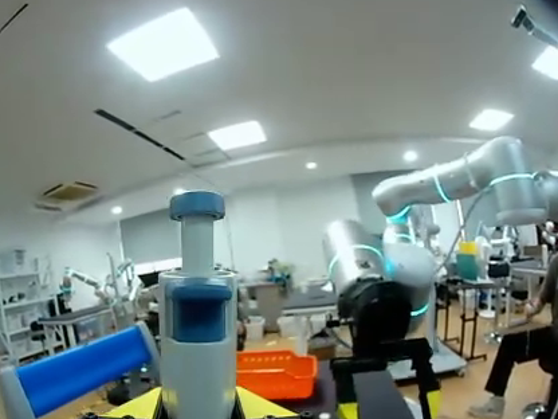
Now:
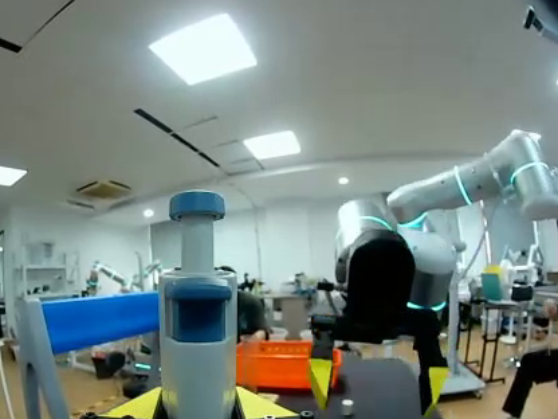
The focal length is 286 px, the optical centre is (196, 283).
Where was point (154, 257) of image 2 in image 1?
[126, 255]
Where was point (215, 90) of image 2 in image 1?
[177, 85]
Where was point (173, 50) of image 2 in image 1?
[131, 48]
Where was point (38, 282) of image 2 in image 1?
[12, 291]
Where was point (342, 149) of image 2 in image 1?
[309, 135]
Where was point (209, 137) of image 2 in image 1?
[173, 132]
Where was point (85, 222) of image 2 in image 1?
[53, 225]
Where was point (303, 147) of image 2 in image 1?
[269, 135]
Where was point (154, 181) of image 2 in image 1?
[121, 179]
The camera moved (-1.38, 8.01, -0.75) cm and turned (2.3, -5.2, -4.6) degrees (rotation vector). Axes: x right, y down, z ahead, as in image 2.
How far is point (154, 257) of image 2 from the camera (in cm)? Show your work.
Match in image 1: (126, 255)
Lens distortion: small
With the camera's turn undone = (126, 255) rotated by (-2.3, 5.2, 4.6) degrees = (155, 263)
Disparity in y = 263 - 257 = 6 px, too small to triangulate
Depth by eye ≈ 658.0 cm
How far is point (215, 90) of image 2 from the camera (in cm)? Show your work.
Match in image 1: (177, 85)
Lens distortion: too large to triangulate
Depth by eye ≈ 202.8 cm
